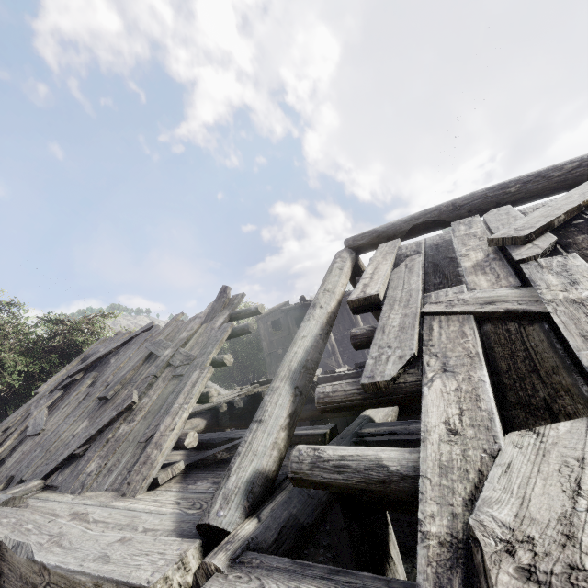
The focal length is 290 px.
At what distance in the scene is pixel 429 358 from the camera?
2090 millimetres

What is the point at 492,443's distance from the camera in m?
1.37

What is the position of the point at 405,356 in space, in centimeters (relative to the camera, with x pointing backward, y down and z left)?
(-216, 46, -82)

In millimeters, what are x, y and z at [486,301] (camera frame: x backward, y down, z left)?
(-2332, 62, -1527)

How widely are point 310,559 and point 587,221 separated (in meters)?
11.1

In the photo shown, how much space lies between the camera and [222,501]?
7.18 feet

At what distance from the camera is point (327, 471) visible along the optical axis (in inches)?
67.6

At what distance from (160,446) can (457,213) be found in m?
5.81

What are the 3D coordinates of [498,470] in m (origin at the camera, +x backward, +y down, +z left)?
(-1.20, 0.72, -0.84)

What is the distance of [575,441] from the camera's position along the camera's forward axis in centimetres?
121

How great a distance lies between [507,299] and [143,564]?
318 cm

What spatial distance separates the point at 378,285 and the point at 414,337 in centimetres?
115

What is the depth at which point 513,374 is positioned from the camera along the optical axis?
1.70 m

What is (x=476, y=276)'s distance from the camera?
284cm

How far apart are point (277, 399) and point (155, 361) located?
4.61 meters

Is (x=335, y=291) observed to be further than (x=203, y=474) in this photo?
Yes

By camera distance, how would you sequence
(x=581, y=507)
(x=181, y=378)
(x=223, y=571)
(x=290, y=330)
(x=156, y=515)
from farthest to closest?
(x=290, y=330), (x=181, y=378), (x=156, y=515), (x=223, y=571), (x=581, y=507)

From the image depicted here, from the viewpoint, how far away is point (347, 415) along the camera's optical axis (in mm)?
7914

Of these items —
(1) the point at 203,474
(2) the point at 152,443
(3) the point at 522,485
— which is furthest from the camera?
(2) the point at 152,443

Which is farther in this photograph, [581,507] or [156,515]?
[156,515]

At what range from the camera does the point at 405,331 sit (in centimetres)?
247

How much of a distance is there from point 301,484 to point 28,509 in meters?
4.42

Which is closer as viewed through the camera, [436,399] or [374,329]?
[436,399]
